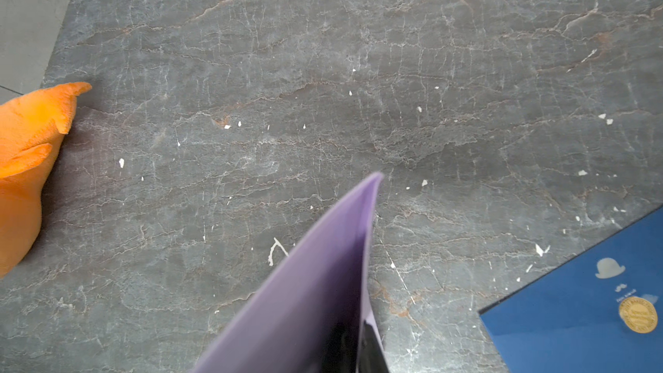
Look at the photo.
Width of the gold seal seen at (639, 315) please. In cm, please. 2.6 centimeters
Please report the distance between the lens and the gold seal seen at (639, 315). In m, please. Depth: 0.208 meters.
